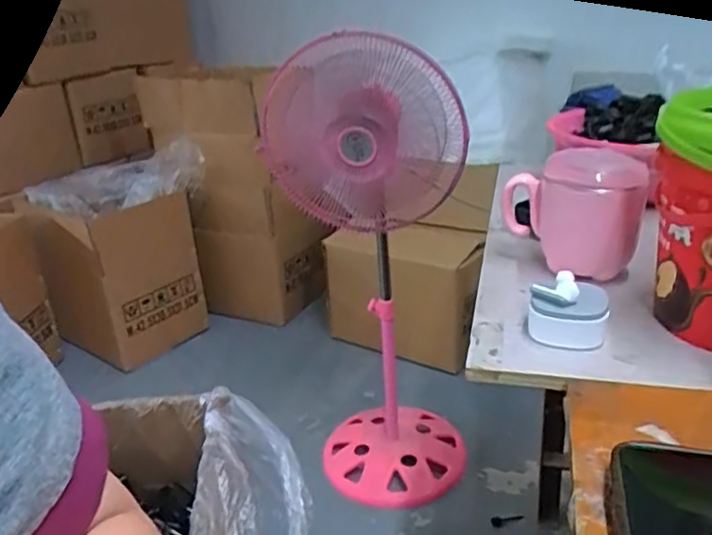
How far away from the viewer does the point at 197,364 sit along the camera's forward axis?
1.898 meters

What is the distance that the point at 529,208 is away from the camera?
23.42 inches

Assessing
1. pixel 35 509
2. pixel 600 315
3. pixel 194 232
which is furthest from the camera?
pixel 194 232

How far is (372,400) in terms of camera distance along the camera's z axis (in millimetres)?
1565

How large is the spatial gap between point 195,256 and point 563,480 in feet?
3.963

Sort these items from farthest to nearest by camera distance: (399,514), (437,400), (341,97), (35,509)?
(437,400), (399,514), (341,97), (35,509)

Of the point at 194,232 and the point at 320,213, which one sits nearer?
the point at 320,213

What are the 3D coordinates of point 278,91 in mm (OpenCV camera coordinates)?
(-129, -291, 1050)

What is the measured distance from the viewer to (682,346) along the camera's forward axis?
428 millimetres

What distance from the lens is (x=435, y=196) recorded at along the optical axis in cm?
110.7

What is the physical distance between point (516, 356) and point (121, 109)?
219.3cm

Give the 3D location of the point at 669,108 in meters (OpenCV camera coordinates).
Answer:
(0.199, -0.101, 0.403)

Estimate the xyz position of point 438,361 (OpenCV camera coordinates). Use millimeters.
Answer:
(215, 245, 1654)

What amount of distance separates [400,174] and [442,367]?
0.717 m

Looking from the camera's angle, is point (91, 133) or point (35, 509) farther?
point (91, 133)

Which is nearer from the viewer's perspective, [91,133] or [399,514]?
[399,514]

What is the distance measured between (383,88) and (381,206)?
0.196 m

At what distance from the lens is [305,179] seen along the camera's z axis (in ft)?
3.611

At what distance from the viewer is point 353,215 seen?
1116 mm

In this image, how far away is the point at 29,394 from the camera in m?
0.235

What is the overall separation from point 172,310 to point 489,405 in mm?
956

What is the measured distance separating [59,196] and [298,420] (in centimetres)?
98.2

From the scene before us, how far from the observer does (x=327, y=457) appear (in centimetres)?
140.9
